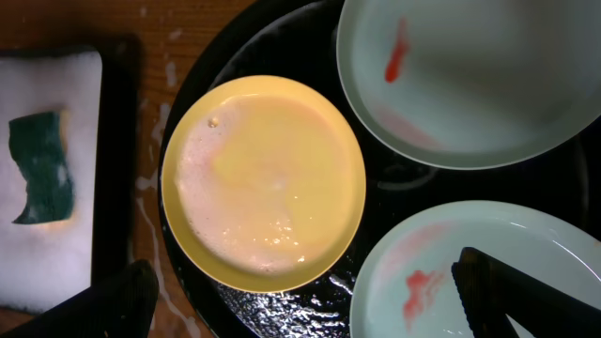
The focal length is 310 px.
Seen from the wrist camera, the yellow plate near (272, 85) sits off the gripper axis vertically, at 2.6 cm up.
The along-axis distance from the fingertips to the yellow plate works out to 19.6 cm.
The off-center distance of the green sponge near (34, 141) from the gripper centerline is 27.4 cm left.
Along where the gripper points, the separation between its tips and the black tray near (547, 183) is 12.2 cm.
For the fingers to line up with the black tray near (547, 183), the hand should shift 17.9 cm right.
The yellow plate lies to the gripper's left.
